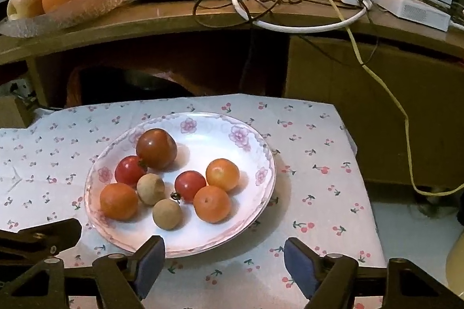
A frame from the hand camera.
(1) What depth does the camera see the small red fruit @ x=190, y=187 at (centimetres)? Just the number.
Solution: 25.6
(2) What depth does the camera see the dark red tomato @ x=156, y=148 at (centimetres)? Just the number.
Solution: 28.1
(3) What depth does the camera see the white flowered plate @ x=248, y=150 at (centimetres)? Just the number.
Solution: 29.6
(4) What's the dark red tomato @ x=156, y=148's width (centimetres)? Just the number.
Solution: 3.6
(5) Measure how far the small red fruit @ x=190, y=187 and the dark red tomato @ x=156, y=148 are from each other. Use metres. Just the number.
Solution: 0.057
